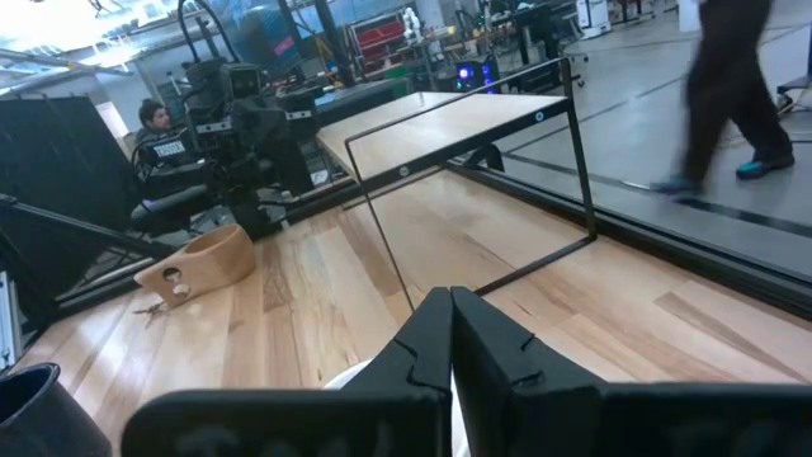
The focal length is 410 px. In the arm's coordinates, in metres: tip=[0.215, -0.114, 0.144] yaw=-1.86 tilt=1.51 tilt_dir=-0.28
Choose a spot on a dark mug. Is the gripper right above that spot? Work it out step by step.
Dark mug: pixel (48, 429)
Going straight down, the gripper lands: below the picture
Error right in the picture ≈ -0.303 m
Error up in the picture ≈ 0.114 m
Picture right, in the arm's axes = (cos(yaw), sin(yaw)) = (cos(-1.86), sin(-1.86)) = (-0.285, -0.958)
Picture up, in the arm's axes = (-sin(yaw), cos(yaw)) = (0.958, -0.285)
Move = error right × picture right + error up × picture up = -0.303 × (-0.285, -0.958) + 0.114 × (0.958, -0.285) = (0.196, 0.258) m
Goal = tip + move = (0.215, -0.114) + (0.196, 0.258) = (0.411, 0.144) m
Length of the move = √(0.196² + 0.258²) = 0.324 m
Lined up (within 0.02 m)? 0.324 ≥ 0.02, so no
